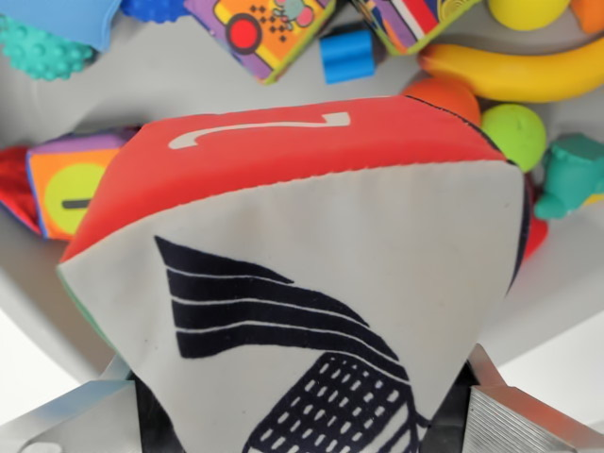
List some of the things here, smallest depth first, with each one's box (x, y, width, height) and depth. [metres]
- colorful fabric cube: [185, 0, 151, 84], 0.334 m
- teal rubber toy: [0, 17, 94, 64], 0.365 m
- orange ball: [401, 77, 80, 49], 0.365 m
- colorful fabric cube: [27, 130, 106, 110], 0.374 m
- lime green ball: [481, 104, 66, 69], 0.375 m
- yellow toy banana: [419, 38, 185, 65], 0.380 m
- light blue plastic toy: [320, 29, 56, 55], 0.383 m
- teal rubber toy: [534, 134, 70, 85], 0.386 m

